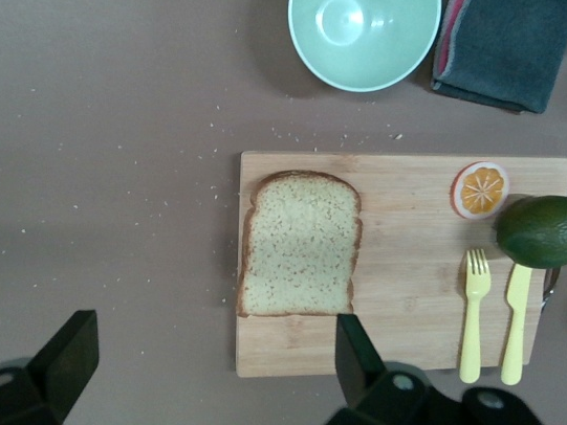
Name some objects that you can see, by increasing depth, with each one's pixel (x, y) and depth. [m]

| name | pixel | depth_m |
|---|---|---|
| bread slice | [302, 231] | 0.371 |
| orange slice | [480, 189] | 0.387 |
| yellow fork | [478, 274] | 0.402 |
| yellow knife | [517, 293] | 0.419 |

